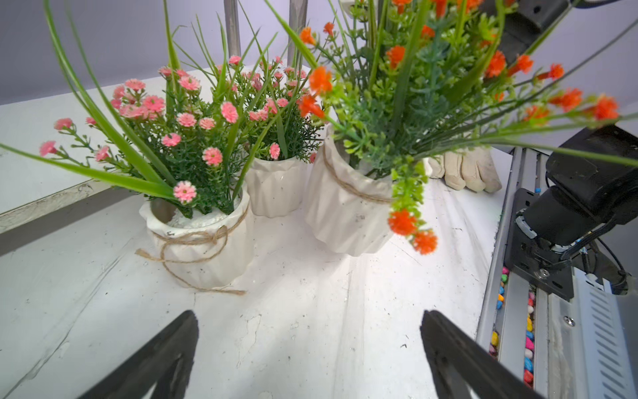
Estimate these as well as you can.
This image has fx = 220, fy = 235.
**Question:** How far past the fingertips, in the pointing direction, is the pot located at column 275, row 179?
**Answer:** Ignoring sideways offset, the pot located at column 275, row 179 is ahead of the fingertips along the gripper's axis by 0.173 meters.

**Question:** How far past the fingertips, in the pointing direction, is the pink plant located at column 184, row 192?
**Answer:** Ignoring sideways offset, the pink plant located at column 184, row 192 is ahead of the fingertips along the gripper's axis by 0.048 meters.

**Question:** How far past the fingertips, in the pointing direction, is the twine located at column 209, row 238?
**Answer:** Ignoring sideways offset, the twine located at column 209, row 238 is ahead of the fingertips along the gripper's axis by 0.082 meters.

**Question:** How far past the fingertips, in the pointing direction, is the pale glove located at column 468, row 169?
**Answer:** Ignoring sideways offset, the pale glove located at column 468, row 169 is ahead of the fingertips along the gripper's axis by 0.326 meters.

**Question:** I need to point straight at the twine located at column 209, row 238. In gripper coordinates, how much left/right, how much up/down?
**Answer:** Aligning the claw with the twine located at column 209, row 238 in the gripper's frame takes 0.083 meters left and 0.020 meters down.

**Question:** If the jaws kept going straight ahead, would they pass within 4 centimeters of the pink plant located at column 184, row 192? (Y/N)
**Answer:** N

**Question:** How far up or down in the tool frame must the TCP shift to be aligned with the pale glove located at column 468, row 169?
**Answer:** The up/down move of the end effector in its own frame that lines it up with the pale glove located at column 468, row 169 is 0.057 meters down.

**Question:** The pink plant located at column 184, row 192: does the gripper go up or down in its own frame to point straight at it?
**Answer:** For pointing at the pink plant located at column 184, row 192, the required vertical shift in gripper coordinates is up.

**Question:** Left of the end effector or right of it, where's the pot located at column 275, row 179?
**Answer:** With the gripper as reference, the pot located at column 275, row 179 sits to the left.

